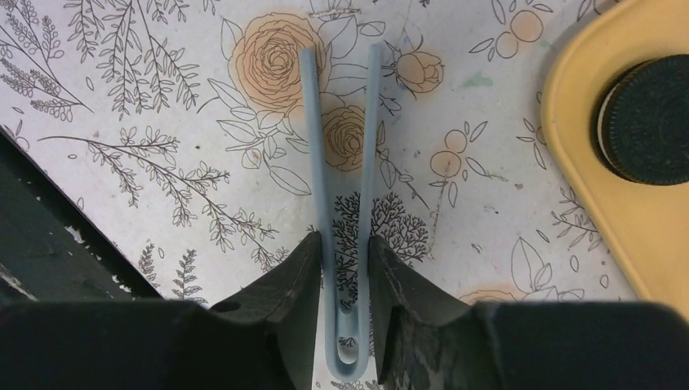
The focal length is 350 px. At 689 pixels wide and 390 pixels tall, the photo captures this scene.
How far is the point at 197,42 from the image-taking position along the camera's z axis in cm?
14.7

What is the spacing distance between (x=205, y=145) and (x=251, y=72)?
0.122 ft

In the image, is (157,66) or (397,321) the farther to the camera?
(157,66)

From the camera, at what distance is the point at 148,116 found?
0.153 meters

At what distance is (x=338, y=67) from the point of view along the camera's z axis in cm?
14.4

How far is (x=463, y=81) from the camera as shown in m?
0.142

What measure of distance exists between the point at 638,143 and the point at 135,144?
0.201m

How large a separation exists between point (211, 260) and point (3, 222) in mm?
101

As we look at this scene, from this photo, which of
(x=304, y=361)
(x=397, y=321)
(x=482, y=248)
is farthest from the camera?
(x=482, y=248)

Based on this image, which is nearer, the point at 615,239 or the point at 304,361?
the point at 304,361

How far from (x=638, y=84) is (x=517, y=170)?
0.160 feet

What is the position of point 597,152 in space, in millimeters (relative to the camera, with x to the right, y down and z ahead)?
(99, -16, 136)

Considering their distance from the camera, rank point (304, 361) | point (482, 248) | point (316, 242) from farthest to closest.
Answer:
point (482, 248) → point (316, 242) → point (304, 361)

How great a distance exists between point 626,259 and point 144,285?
21.1 centimetres

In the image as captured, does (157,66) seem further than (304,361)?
Yes

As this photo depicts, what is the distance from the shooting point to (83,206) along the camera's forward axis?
0.162 metres

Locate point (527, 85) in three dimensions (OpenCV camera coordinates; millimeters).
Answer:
(73, -44, 140)

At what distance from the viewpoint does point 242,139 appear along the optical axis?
0.152 m

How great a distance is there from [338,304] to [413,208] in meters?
0.056

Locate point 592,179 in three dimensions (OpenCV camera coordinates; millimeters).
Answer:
(99, -6, 140)

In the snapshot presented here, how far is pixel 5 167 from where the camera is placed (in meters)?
0.161

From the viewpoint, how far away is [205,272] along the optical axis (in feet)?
0.534

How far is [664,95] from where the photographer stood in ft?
0.402
